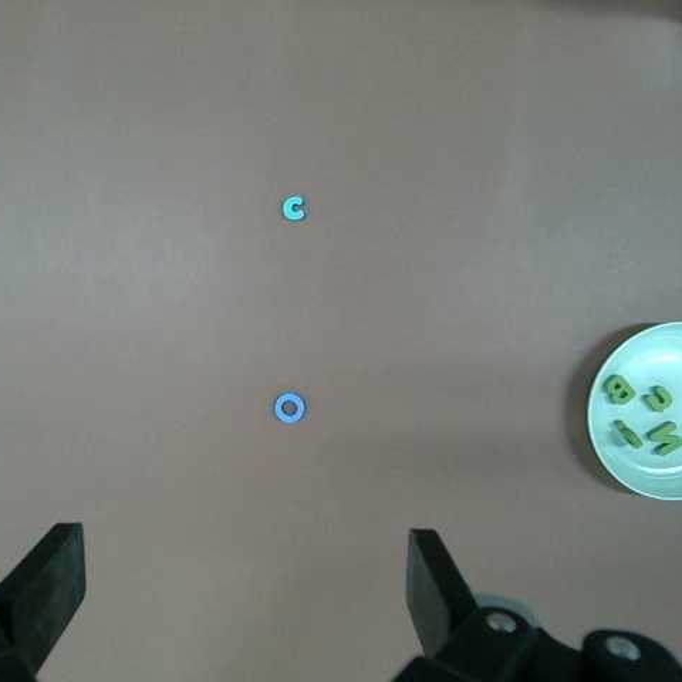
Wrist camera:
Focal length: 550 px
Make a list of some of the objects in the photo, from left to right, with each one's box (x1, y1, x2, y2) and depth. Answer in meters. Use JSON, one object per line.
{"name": "green letter", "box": [605, 375, 637, 405], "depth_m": 0.610}
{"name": "green letter", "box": [644, 386, 673, 412], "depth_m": 0.613}

